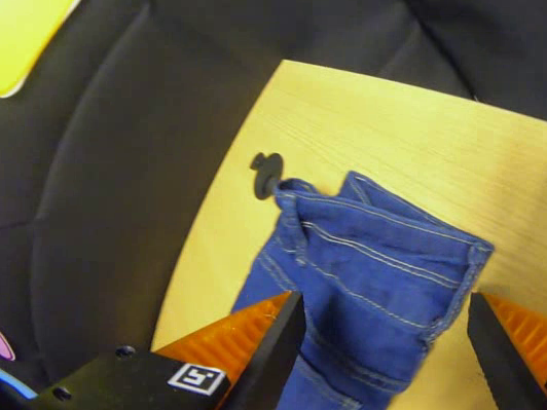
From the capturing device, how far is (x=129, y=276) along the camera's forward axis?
1.453 ft

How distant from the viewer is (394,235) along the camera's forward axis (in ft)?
0.608

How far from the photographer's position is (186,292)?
44.6 centimetres

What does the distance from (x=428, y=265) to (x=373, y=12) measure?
46.9cm

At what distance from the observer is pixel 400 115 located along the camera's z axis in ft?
0.735

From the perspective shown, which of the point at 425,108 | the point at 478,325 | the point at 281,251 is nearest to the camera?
the point at 478,325

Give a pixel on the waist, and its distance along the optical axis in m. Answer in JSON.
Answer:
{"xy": [378, 226], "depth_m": 0.194}

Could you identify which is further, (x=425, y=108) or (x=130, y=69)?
(x=130, y=69)

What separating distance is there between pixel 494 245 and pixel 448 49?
0.542 meters

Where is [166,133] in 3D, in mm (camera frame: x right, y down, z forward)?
(-136, -92, 382)

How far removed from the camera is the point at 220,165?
461 millimetres

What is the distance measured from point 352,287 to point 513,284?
3.98 inches

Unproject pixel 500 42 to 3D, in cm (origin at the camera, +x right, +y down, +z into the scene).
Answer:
(37.0, -31.6, 39.6)

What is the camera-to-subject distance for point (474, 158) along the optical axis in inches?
6.39

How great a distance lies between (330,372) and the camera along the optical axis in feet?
0.648

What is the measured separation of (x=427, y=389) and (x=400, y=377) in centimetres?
1.8

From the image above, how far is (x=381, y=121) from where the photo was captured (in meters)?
0.238

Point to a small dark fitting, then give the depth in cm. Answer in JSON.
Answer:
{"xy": [264, 172], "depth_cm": 35.8}

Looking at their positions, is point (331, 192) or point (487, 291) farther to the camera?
point (331, 192)
